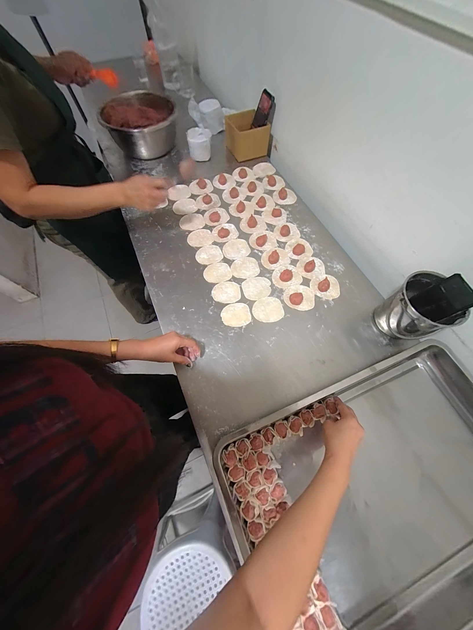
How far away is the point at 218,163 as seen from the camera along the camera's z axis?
86.9cm

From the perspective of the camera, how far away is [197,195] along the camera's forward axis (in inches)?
29.48

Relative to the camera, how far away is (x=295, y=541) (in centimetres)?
27.4

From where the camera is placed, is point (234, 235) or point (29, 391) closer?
point (29, 391)

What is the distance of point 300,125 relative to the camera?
0.725m

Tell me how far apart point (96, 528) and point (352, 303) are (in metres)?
0.648

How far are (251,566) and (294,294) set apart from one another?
50.7 centimetres

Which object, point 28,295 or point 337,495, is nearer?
point 337,495

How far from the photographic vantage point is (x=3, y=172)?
1.373ft

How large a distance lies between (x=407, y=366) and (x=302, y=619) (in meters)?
0.510

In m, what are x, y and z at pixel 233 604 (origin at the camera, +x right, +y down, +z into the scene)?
(-0.003, 0.305, 0.224)

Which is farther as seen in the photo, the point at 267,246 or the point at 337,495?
the point at 267,246

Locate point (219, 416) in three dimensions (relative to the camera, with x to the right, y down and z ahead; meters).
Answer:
(-0.038, 0.230, 0.481)

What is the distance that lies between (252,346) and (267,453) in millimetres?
230

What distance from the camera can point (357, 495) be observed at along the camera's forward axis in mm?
428

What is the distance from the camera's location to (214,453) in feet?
1.365

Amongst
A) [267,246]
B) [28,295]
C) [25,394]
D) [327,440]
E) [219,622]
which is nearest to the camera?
[25,394]

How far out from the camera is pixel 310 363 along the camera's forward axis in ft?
1.719

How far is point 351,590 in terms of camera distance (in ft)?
1.201

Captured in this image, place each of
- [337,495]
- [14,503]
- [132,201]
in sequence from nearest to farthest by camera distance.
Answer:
[14,503] → [337,495] → [132,201]

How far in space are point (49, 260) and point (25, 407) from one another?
1.637 metres

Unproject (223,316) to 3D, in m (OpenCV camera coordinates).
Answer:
(-0.035, 0.005, 0.574)

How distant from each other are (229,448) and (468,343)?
60.0 cm
